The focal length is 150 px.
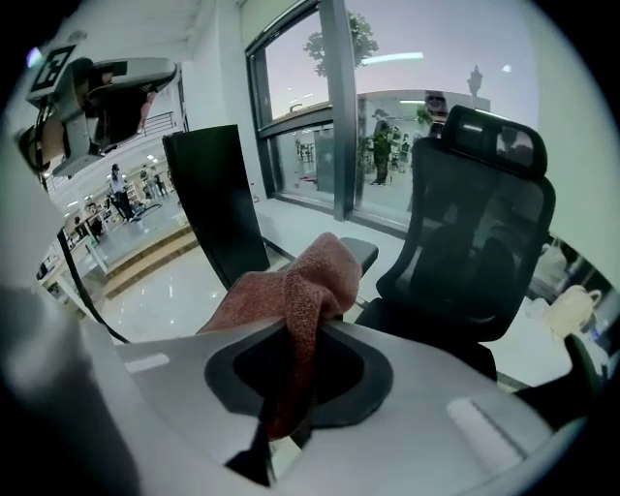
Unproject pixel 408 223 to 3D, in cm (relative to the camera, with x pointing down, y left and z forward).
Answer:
(-12.2, -58.7, 76.1)

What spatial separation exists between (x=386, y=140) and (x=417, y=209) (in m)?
0.51

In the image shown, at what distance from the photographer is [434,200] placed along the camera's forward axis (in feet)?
1.14

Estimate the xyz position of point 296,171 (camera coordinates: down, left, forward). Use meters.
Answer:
(-0.683, 0.111, 1.298)

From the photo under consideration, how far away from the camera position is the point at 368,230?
862mm

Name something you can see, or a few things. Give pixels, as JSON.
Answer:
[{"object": "black mesh office chair", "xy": [474, 224]}]

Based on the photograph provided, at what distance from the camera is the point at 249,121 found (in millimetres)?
1068

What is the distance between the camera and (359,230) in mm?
875

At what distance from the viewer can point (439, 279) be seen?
12.99 inches

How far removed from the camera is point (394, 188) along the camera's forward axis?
737 millimetres

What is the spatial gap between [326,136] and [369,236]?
73.3cm

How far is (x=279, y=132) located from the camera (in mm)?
1019

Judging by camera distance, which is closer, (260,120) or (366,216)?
(366,216)

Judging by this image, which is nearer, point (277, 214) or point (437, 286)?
point (437, 286)

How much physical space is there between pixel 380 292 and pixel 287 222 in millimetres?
792

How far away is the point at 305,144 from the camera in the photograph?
104.9cm

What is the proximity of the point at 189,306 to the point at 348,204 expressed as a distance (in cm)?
144.9
